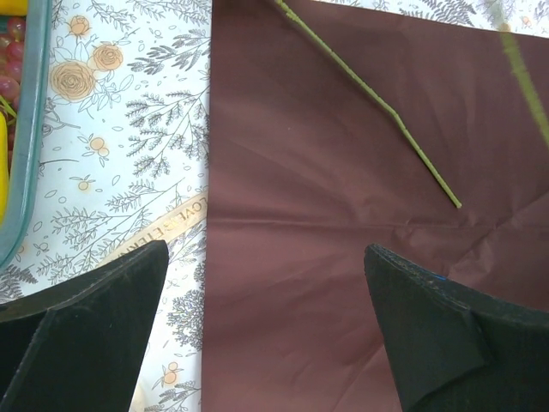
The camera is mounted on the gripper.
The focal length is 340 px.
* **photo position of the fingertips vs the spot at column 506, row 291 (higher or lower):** higher
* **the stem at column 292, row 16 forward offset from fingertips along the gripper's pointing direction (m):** 0.323
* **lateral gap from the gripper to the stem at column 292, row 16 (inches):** 1.1 to the right
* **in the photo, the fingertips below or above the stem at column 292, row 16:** below
